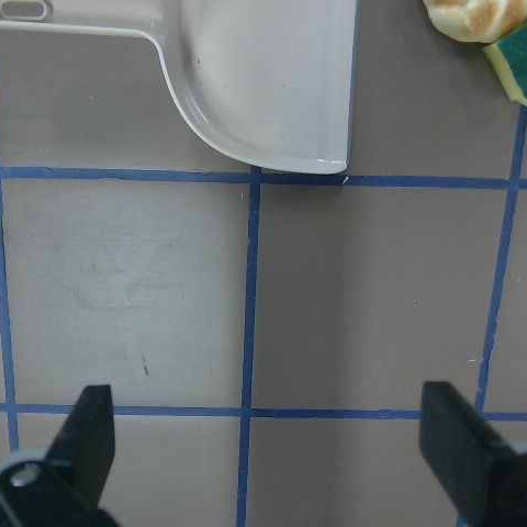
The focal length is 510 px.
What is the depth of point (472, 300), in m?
0.500
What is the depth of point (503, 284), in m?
0.497
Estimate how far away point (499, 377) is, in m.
0.519
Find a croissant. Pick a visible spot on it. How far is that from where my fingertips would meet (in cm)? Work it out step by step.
Where the fingertips would meet: pixel (266, 386), depth ≈ 15.9 cm
Croissant: pixel (468, 21), depth ≈ 42.1 cm
Ahead = object depth − fingertip depth = 42.1 − 15.9 = 26.2 cm
Right of the fingertips ≈ 18.5 cm
Down from the fingertips ≈ -23.7 cm
Straight-line distance = √(ahead² + right² + down²) = √(26.2² + 18.5² + (-23.7)²) = 39.9 cm
